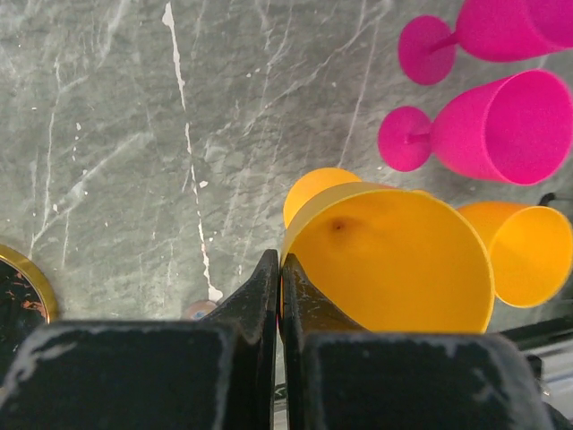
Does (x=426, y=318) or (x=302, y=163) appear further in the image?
(x=302, y=163)

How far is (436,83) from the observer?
40.8 centimetres

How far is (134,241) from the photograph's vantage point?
363mm

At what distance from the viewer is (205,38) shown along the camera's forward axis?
0.345m

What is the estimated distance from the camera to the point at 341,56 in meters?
0.378

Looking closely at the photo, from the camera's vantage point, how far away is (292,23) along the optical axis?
1.185 feet

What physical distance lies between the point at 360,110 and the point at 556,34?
179mm

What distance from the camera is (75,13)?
0.317m

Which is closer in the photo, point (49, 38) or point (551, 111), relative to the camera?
point (551, 111)

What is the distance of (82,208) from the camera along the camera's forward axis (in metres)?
0.346

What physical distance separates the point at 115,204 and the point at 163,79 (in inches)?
5.27

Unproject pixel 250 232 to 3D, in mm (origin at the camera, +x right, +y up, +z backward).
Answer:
(-39, -17, -389)

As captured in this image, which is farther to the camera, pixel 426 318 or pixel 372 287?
pixel 372 287

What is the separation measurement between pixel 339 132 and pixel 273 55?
107 millimetres

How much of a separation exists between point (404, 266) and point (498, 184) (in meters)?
0.357

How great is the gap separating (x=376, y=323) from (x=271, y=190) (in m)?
0.238

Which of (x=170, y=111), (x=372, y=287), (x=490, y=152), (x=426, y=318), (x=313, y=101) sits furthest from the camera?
(x=313, y=101)

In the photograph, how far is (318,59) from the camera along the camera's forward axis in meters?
0.373

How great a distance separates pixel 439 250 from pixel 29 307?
368mm

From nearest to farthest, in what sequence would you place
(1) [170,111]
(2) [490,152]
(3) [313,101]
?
1. (2) [490,152]
2. (1) [170,111]
3. (3) [313,101]

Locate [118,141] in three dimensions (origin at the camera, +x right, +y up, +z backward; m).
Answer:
(-0.165, 0.074, -0.344)

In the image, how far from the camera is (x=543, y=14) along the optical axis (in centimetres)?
27.9

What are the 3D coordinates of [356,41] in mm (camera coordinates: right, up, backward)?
(78, 191, -379)
